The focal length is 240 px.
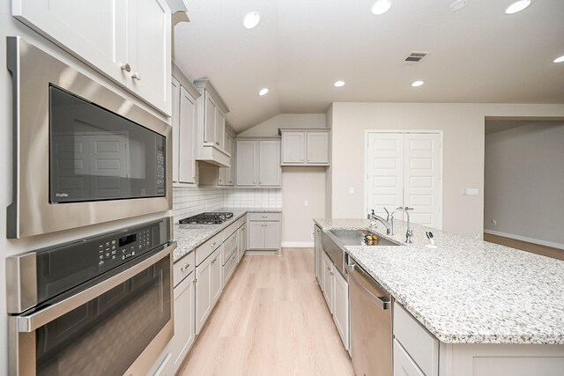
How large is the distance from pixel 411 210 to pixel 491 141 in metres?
4.35

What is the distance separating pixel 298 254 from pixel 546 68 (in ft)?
15.3

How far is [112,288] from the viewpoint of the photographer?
2.37 feet

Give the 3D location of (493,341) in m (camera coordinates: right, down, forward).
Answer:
(0.60, 0.44, 0.69)

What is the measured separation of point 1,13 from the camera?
17.6 inches

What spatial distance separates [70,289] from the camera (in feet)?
1.87

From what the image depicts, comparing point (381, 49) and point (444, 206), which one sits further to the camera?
point (444, 206)

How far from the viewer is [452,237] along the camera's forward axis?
2006 millimetres

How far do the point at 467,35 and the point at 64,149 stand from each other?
360cm

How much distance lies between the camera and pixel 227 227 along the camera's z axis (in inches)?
121

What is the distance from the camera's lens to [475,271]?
1189mm

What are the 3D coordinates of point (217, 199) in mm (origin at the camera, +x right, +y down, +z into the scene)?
(-1258, 222, 4727)

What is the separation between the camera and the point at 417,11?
89.1 inches

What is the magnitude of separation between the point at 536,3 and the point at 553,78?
2.27 m

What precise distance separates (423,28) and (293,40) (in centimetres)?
133

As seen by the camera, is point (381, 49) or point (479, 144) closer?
point (381, 49)

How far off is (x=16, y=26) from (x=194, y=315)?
1909 mm

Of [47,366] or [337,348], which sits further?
[337,348]

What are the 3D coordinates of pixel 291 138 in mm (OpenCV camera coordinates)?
(187, -995, 4910)

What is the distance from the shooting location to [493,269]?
1226mm

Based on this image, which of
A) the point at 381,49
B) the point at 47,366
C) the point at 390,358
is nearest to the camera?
the point at 47,366

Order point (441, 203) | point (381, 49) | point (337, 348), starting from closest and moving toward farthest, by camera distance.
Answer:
1. point (337, 348)
2. point (381, 49)
3. point (441, 203)

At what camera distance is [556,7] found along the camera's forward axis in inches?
87.5
